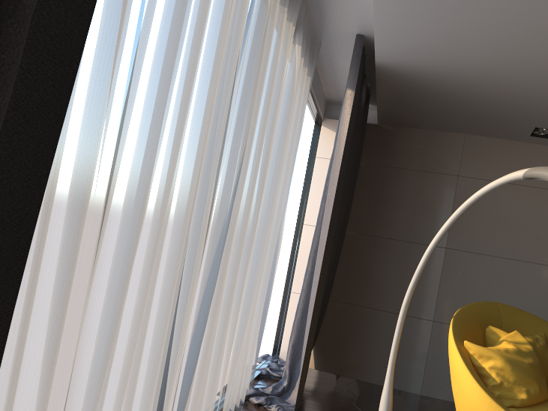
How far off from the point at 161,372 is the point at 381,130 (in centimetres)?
443

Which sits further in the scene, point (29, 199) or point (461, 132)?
point (461, 132)

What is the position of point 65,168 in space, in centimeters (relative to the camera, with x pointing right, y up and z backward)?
(-48, 9, -160)

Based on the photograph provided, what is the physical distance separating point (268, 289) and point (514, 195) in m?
2.66

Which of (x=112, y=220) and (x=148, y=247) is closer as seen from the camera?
(x=112, y=220)

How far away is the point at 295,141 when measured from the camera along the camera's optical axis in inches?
192

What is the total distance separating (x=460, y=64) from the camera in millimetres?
4241

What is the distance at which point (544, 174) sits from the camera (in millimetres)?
3277

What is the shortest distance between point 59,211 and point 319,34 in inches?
141

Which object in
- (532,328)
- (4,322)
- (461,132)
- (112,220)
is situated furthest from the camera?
(461,132)

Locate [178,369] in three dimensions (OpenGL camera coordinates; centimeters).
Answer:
(-41, -70, -283)

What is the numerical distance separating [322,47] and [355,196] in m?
1.85

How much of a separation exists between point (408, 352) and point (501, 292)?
103 centimetres

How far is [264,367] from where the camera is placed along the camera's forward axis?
5887 millimetres

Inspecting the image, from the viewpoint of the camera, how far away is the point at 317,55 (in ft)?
16.4

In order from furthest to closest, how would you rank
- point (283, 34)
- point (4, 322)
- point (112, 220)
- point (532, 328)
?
point (532, 328)
point (283, 34)
point (112, 220)
point (4, 322)

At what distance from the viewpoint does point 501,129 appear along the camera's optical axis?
18.8 ft

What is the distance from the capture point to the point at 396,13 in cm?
364

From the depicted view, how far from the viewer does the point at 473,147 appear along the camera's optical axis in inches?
241

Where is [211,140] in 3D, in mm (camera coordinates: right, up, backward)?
(-247, 260, -2693)

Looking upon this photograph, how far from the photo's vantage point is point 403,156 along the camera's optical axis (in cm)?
637

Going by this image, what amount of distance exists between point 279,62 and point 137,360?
6.86ft

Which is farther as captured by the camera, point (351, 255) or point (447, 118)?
point (351, 255)
